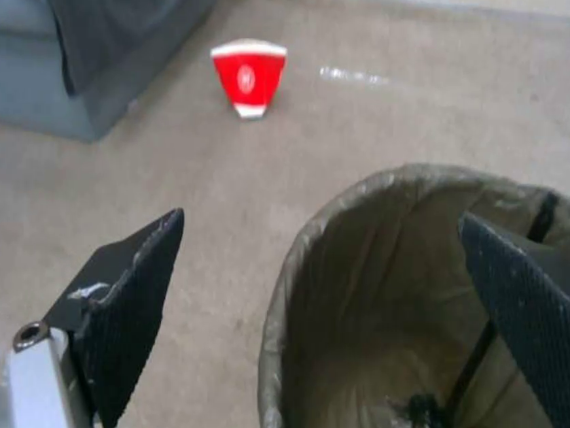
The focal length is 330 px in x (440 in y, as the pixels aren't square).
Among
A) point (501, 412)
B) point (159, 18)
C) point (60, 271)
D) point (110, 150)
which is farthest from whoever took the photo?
point (159, 18)

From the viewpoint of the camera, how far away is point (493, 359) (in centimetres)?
29.3

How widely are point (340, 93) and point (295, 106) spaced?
118mm

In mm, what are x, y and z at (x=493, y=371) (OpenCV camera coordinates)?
(187, 106, 295)

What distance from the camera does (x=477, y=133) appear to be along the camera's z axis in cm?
72.1

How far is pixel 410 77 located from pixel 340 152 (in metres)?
0.320

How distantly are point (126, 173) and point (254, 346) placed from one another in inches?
13.71

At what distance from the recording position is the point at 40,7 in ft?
1.541

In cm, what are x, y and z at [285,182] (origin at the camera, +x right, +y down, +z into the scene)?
(0.2, -4.4, 61.6)

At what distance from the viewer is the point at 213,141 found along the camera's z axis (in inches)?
26.26

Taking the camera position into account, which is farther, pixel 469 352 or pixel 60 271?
pixel 60 271

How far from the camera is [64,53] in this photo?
1.640 ft

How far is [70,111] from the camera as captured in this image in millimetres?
592

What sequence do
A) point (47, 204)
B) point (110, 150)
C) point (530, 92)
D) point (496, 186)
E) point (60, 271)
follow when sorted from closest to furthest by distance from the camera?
point (496, 186), point (60, 271), point (47, 204), point (110, 150), point (530, 92)

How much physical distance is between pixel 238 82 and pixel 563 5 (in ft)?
3.625

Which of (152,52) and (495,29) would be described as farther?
(495,29)

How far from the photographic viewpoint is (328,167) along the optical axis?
644 mm

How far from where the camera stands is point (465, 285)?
284 millimetres

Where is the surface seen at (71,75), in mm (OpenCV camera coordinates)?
(-336, -163, 520)

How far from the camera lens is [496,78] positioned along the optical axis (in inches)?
33.83

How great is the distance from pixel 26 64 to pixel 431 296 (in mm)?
664

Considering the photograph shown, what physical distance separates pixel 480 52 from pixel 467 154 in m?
0.406

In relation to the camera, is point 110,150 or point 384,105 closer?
point 110,150
